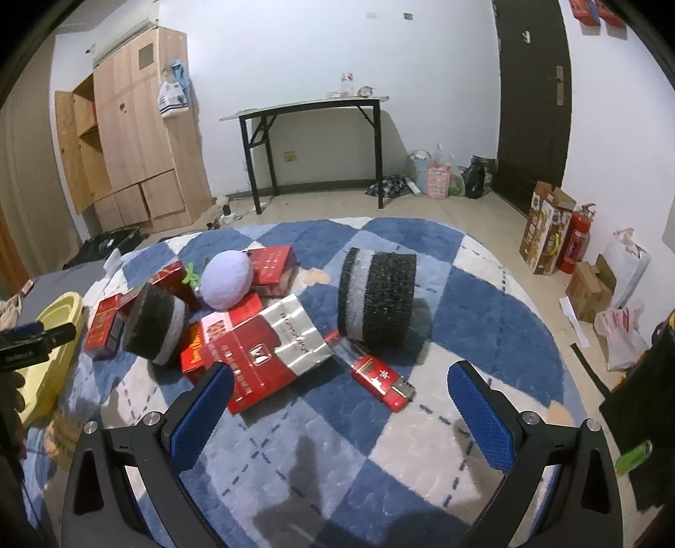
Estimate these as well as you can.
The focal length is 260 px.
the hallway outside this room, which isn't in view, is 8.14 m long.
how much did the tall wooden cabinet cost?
can't tell from the photo
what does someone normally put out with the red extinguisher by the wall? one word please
fire
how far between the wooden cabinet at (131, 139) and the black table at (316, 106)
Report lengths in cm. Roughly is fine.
151 centimetres.
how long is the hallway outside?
the hallway is 8.14 m long.
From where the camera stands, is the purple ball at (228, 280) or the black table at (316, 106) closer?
The purple ball.
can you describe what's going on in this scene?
a two-jawed gripper with blue pads is reaching over a blue and white checked cloth with red boxes, a pale purple ball and black and grey cylinders on it. behind that is a plain room with white walls, a wooden cabinet, a narrow table and a dark door. there are some bags and a cardboard box on the floor to the right.
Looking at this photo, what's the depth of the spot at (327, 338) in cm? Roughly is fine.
25 centimetres.
